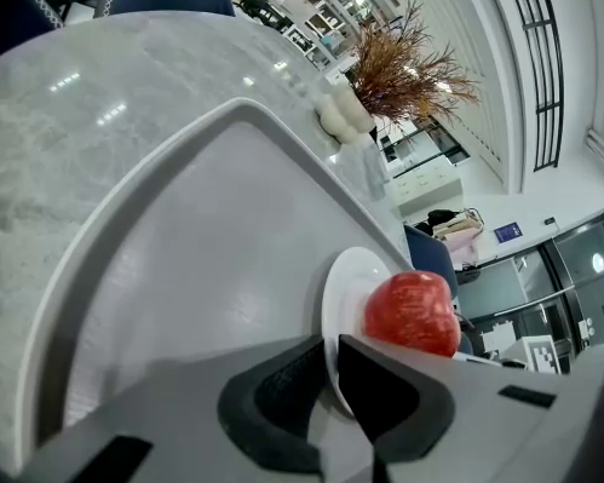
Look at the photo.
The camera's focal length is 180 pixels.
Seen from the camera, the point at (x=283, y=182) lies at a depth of 5.8 in.
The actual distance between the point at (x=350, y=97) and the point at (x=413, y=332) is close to 13.6 in.
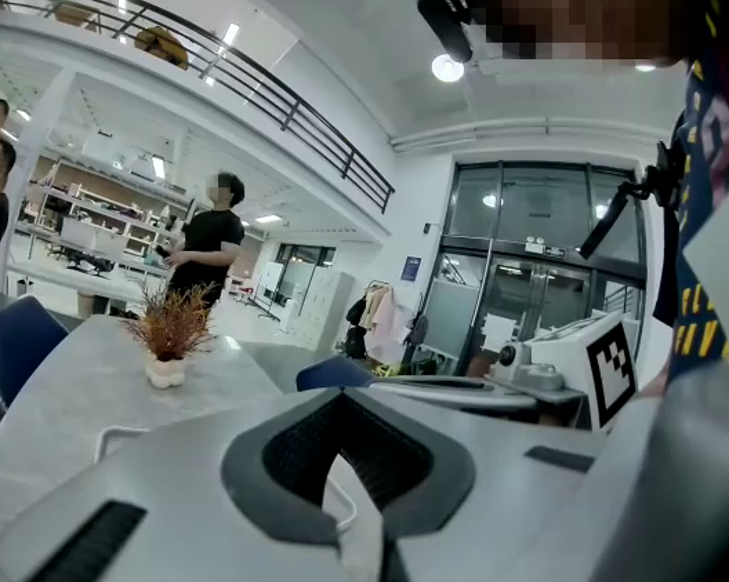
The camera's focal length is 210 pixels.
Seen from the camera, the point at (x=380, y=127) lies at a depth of 153.1 in.
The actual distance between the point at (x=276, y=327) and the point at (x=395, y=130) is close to 210.1 in.
